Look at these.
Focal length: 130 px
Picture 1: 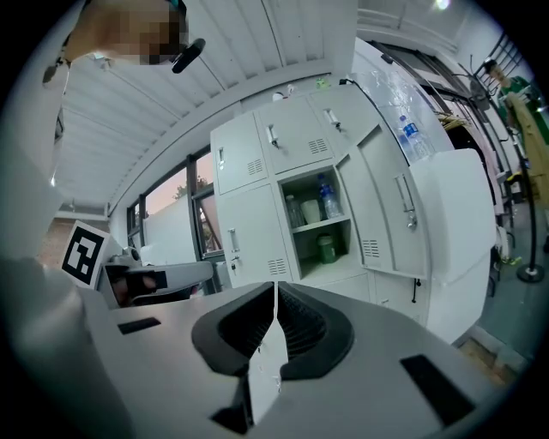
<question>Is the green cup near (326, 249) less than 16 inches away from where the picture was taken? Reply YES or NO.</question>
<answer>NO</answer>
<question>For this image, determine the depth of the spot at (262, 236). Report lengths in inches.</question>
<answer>20.9</answer>
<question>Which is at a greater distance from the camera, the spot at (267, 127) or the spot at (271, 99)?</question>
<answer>spot at (271, 99)</answer>
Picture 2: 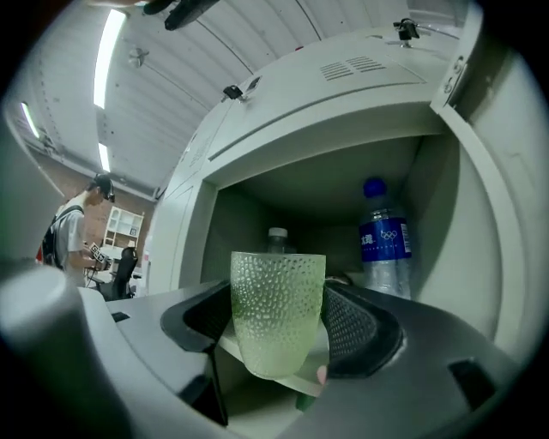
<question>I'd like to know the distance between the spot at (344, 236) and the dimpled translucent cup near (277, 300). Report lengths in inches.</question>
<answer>15.2</answer>
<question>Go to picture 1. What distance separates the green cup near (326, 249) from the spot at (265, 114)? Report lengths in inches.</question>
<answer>30.0</answer>
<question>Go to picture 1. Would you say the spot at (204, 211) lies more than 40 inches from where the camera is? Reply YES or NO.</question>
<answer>YES</answer>
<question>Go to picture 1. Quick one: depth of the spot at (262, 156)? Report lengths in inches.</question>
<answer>21.9</answer>
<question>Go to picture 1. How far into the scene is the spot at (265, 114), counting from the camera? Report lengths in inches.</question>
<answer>22.5</answer>
